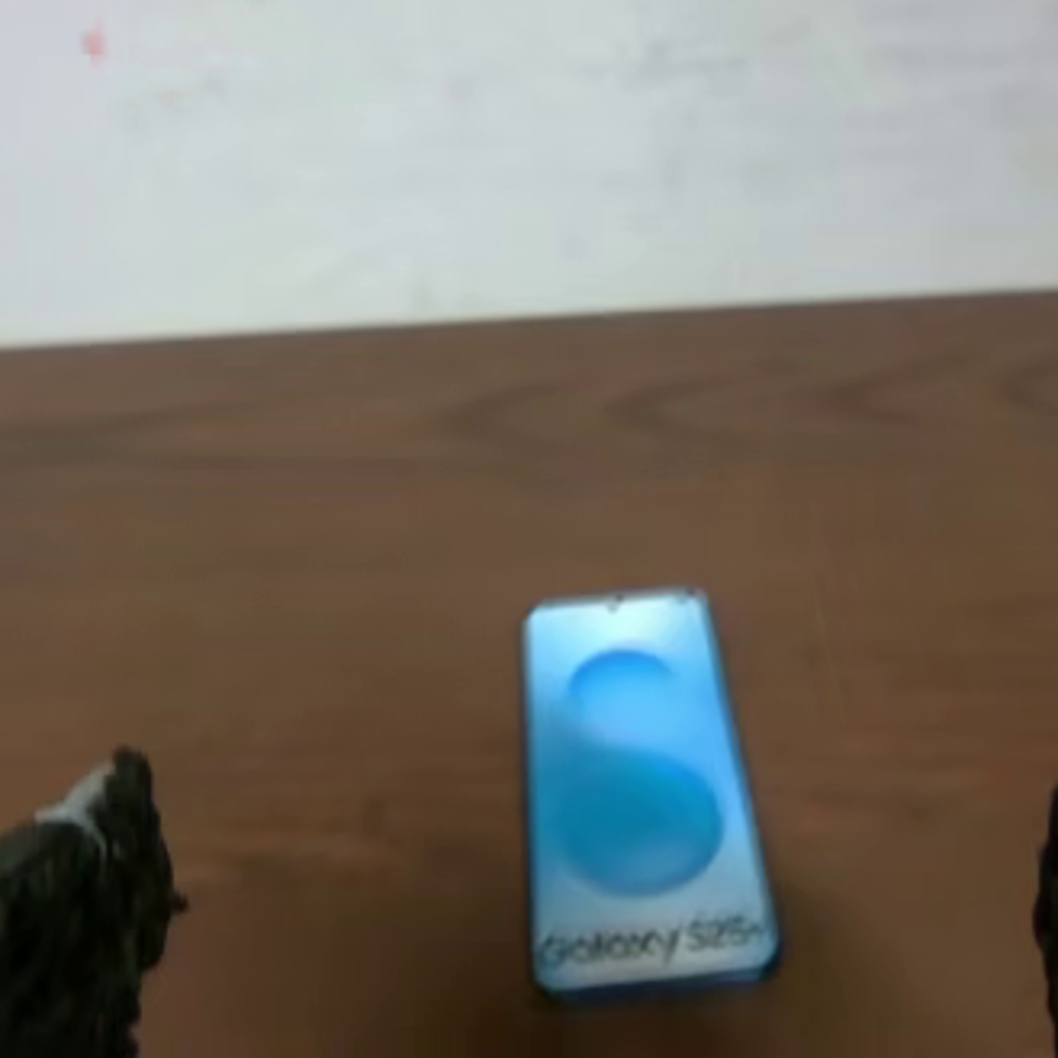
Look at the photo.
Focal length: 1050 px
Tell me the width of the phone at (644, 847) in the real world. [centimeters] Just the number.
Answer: 7.3
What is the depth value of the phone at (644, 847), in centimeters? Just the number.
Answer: 33.3
